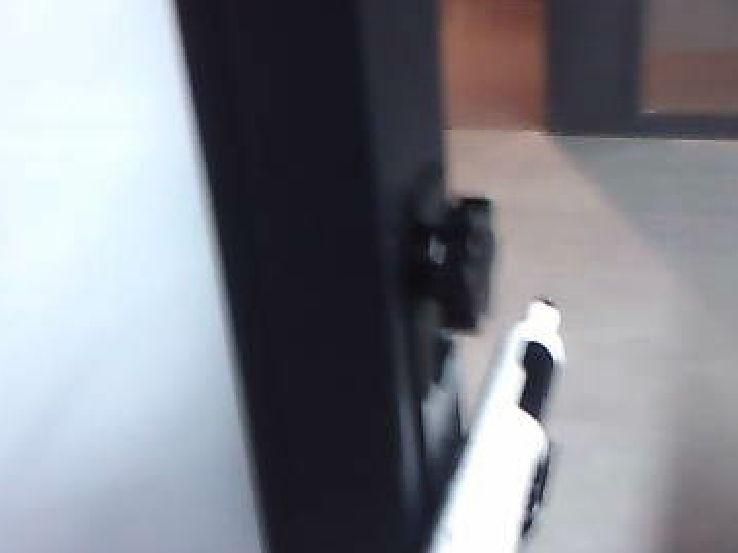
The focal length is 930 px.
How much distance separates the camera from the point at (580, 506)?
a. 73.5 centimetres
b. 147.6 centimetres
c. 595.7 centimetres
d. 296.6 centimetres
b. 147.6 centimetres
Which lies at the greater depth: the point at (179, 379) or the point at (208, 58)?
a. the point at (208, 58)
b. the point at (179, 379)
b. the point at (179, 379)
how far away is the point at (342, 500) from the camera in this shot
a. 68.1 centimetres
b. 33.6 centimetres
c. 137.8 centimetres
d. 16.6 centimetres
d. 16.6 centimetres
If I'm looking through this camera, how far away is the point at (181, 282)?
a. 8.9 centimetres
b. 17.5 centimetres
b. 17.5 centimetres
For this image, determine the depth of the point at (282, 366).
a. 65.2 centimetres
b. 16.0 centimetres
c. 40.8 centimetres
d. 25.5 centimetres
b. 16.0 centimetres
How far is the point at (533, 144) from where the picture was taken?
a. 295.8 centimetres
b. 168.9 centimetres
a. 295.8 centimetres
